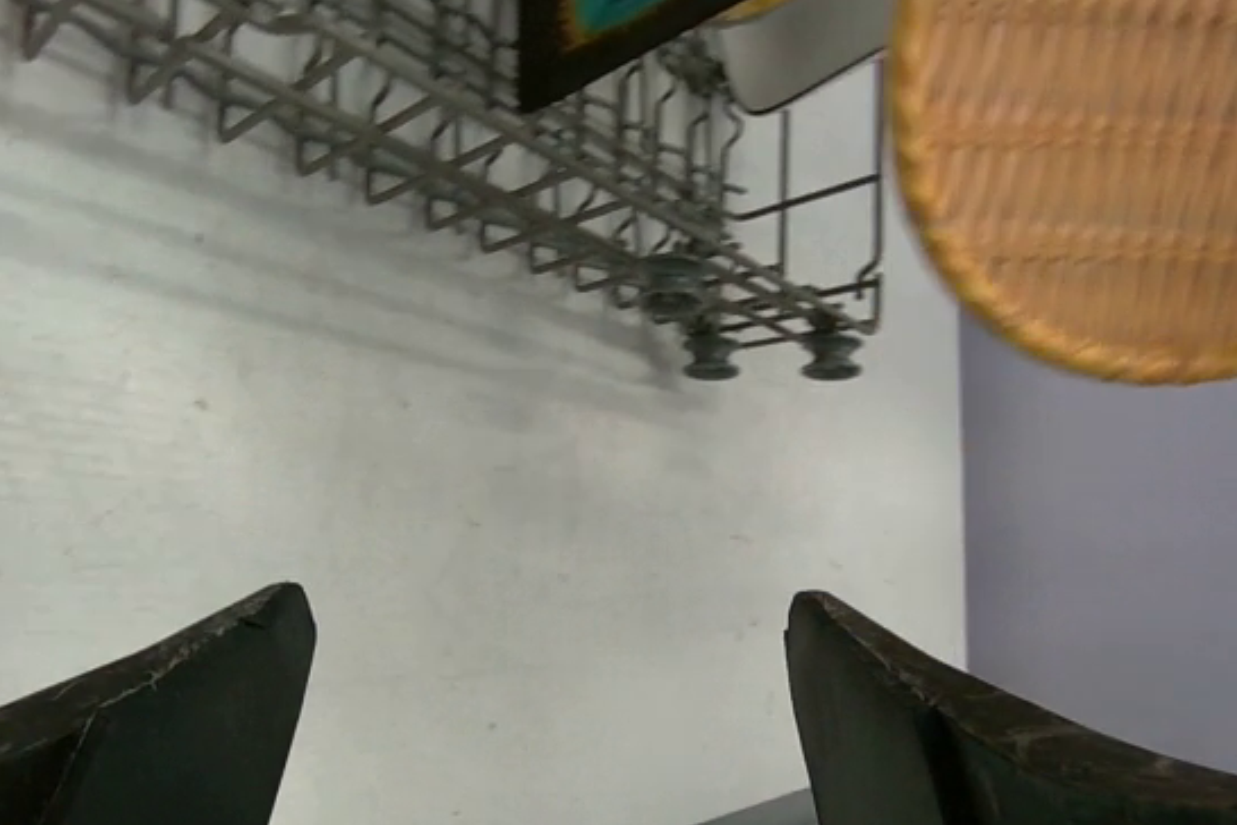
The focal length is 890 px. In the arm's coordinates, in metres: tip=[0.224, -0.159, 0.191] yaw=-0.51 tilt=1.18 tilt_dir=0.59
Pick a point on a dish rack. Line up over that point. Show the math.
Dish rack: pixel (379, 60)
Spot straight below the gripper: (123, 596)
Error right in the image ≈ 0.023 m
Error up in the image ≈ 0.143 m
Image right, in the arm's axes = (cos(yaw), sin(yaw)) = (cos(-0.51), sin(-0.51)) = (0.873, -0.488)
Image up, in the arm's axes = (-sin(yaw), cos(yaw)) = (0.488, 0.873)
Move = error right · image right + error up · image up = 0.023 · (0.873, -0.488) + 0.143 · (0.488, 0.873) = (0.090, 0.114) m
New position = tip + move = (0.224, -0.159) + (0.090, 0.114) = (0.314, -0.045) m
Length of the move = √(0.090² + 0.114²) = 0.145 m
Lined up before the move (within 0.02 m)? 0.145 ≥ 0.02, so no
